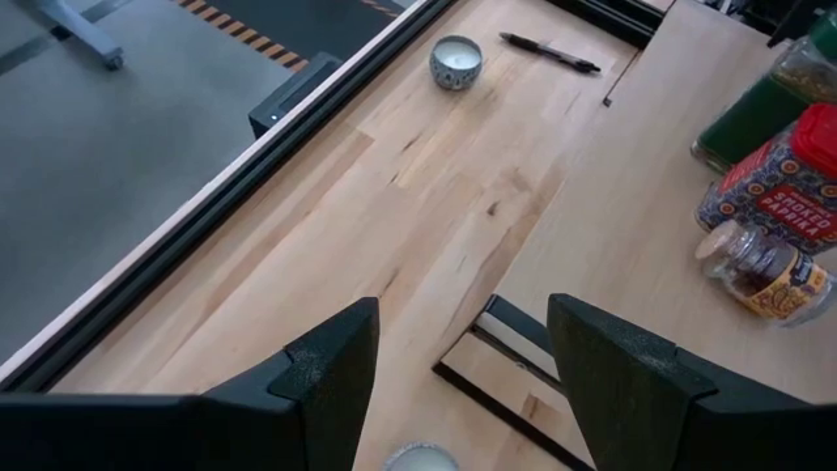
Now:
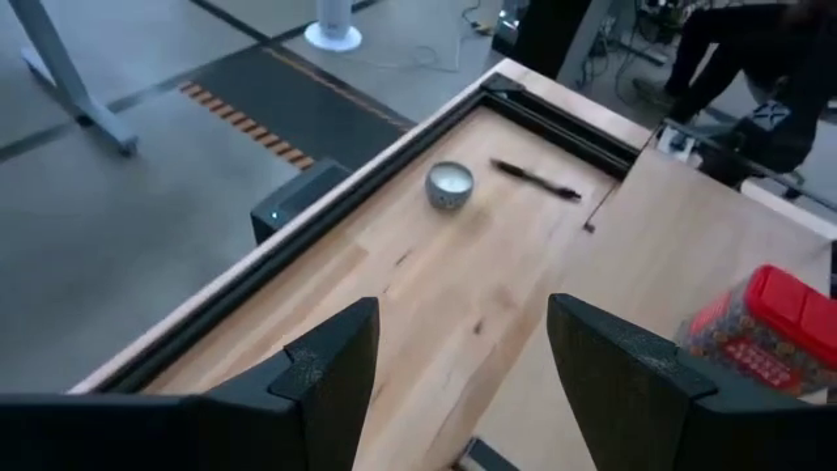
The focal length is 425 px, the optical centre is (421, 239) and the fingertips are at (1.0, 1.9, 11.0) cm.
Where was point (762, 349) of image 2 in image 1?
[803, 196]
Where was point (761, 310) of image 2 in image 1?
[809, 151]
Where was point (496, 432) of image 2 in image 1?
[513, 291]
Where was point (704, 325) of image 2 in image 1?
[738, 179]
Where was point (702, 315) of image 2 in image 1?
[737, 170]
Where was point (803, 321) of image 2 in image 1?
out of view
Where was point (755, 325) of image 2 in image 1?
[799, 169]
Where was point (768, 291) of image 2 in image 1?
[818, 130]
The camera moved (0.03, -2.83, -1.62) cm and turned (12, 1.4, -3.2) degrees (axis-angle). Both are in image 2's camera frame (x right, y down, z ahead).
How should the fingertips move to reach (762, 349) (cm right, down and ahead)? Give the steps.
In image 1: (803, 196)
Lens distortion: small
Without the rotation = (803, 196) rotated by (-12, -1.4, 3.2) degrees = (786, 306)
Parallax in y = 306 - 349 = -43 px
Pixels from centre = 306 - 239 = 67 px
Depth = (focal length · move down - pixels from centre · move ahead) / parallax = (425 · (-2.83) - 67 · (-1.62)) / (-43) = (-1202.75 - (-108.54)) / (-43) = -1094.21 / (-43) = 25.4 cm
Right of the camera ≈ 20.7 cm
Down from the camera ≈ 6.7 cm
Offset = (right, down, depth) - fingertips = (20.7, 6.7, 25.4) - (1.0, 1.9, 11.0) = (19.7, 4.8, 14.4) cm
Between the fingers? no
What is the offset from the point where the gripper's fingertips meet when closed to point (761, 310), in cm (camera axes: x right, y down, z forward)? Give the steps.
In image 1: (809, 151)
Lens distortion: small
Without the rotation = (809, 151) rotated by (-12, -1.4, 3.2) degrees = (786, 263)
Parallax in y = 263 - 310 = -47 px
Pixels from centre = 263 - 239 = 24 px
Depth = (focal length · move down - pixels from centre · move ahead) / parallax = (425 · (-2.83) - 24 · (-1.62)) / (-47) = (-1202.75 - (-38.88)) / (-47) = -1163.87 / (-47) = 24.8 cm
Right of the camera ≈ 20.2 cm
Down from the camera ≈ 4.2 cm
Offset = (right, down, depth) - fingertips = (20.2, 4.2, 24.8) - (1.0, 1.9, 11.0) = (19.2, 2.3, 13.8) cm
Between the fingers? no
